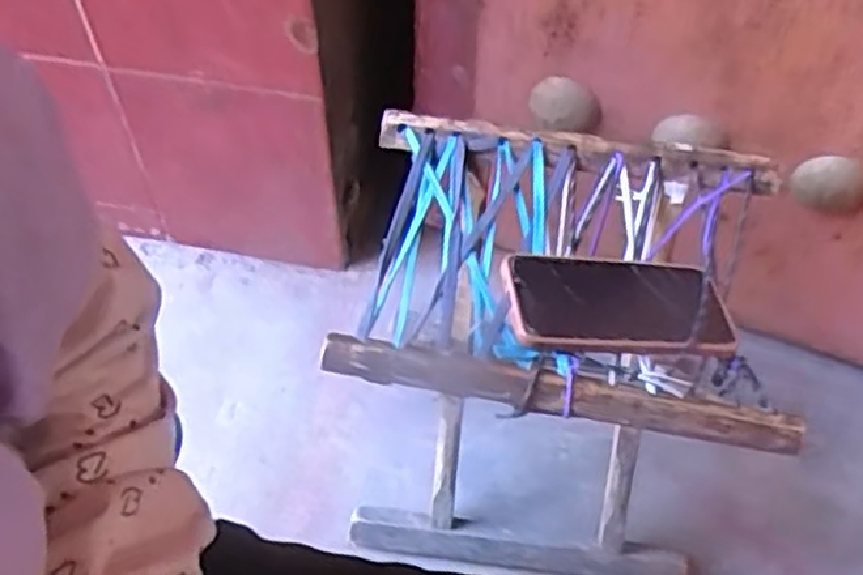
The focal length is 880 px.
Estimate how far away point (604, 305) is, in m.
0.623
